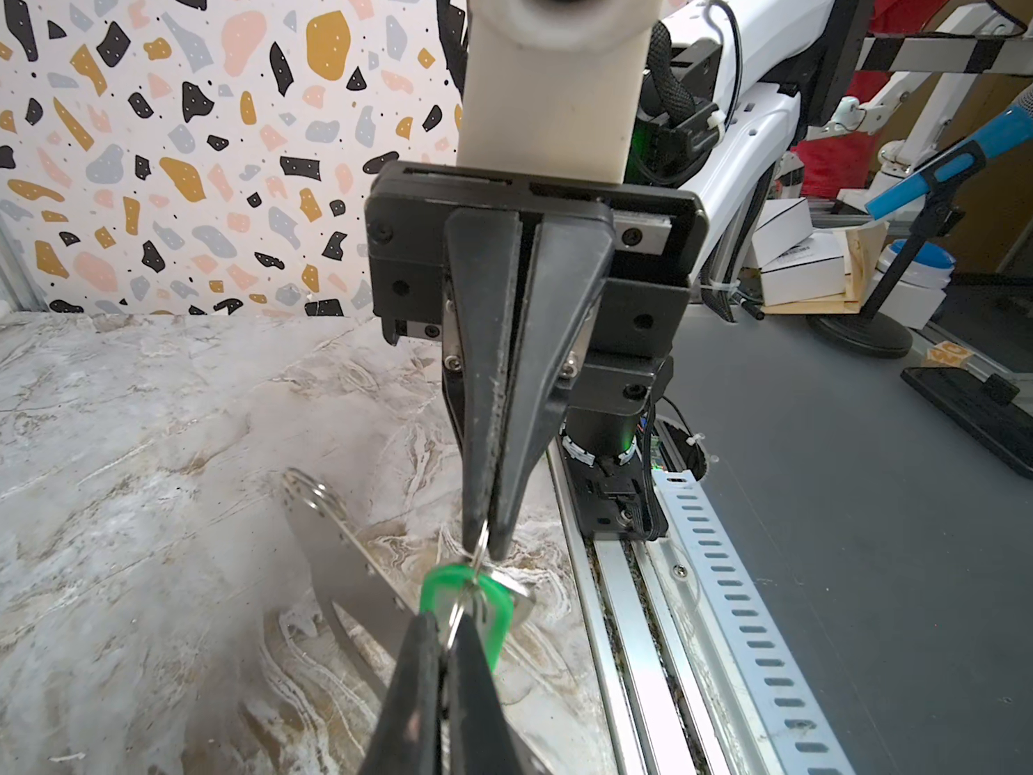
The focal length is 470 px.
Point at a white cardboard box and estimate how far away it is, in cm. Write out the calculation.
Pixel: (802, 274)
Opposite edges: (798, 244), (807, 298)
Size in the image = √((807 − 798)² + (298 − 244)²) = 55 px
True size ≈ 7.3 cm
Distance from the camera = focal length × true size / size in the image = 470 × 7.3 / 55 = 62.4 cm
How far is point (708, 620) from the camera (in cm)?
32.7
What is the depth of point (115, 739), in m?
0.269
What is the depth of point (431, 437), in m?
0.471
